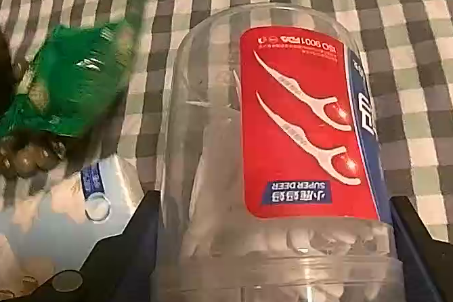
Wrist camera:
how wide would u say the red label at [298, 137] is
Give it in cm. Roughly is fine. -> I'd say 3cm.
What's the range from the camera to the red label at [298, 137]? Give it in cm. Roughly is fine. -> The red label at [298, 137] sits about 10cm away.
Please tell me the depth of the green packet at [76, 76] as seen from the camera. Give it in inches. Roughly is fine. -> Around 6in.
